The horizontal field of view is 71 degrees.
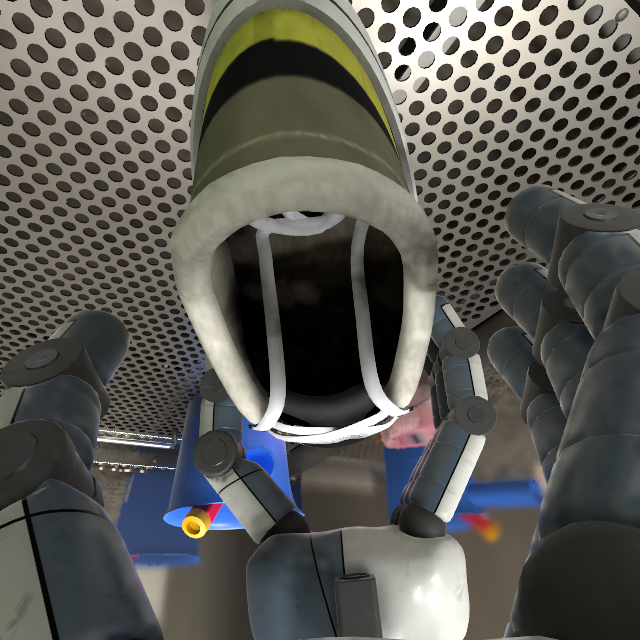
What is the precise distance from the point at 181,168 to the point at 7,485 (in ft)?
0.727

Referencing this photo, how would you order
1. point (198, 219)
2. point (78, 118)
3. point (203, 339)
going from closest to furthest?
point (198, 219) → point (203, 339) → point (78, 118)

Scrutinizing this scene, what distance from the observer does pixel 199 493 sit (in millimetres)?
427

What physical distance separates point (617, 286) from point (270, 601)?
16.8 centimetres

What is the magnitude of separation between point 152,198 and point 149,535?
46.8 cm

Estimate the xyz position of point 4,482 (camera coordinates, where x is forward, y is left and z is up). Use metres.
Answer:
(0.079, 0.056, -0.029)

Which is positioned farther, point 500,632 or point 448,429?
point 500,632

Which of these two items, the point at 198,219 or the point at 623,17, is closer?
the point at 198,219

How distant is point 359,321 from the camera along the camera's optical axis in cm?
14.7

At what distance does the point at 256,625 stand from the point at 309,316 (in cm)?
13.4

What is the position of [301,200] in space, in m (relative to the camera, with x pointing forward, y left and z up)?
(0.074, 0.003, 0.020)

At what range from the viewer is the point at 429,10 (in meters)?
0.204

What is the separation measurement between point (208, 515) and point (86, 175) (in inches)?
12.09

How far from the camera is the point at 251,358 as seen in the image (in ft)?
0.812

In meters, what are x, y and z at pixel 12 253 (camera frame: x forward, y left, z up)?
(0.310, 0.215, 0.046)

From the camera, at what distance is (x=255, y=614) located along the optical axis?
7.11 inches

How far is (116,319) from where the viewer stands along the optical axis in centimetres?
13.3

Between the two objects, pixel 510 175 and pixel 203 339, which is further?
pixel 510 175

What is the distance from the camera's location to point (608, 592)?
0.119ft

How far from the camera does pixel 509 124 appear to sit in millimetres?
255

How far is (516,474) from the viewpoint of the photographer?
365 millimetres

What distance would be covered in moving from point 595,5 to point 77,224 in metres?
0.323

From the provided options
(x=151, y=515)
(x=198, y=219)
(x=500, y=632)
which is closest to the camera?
(x=198, y=219)
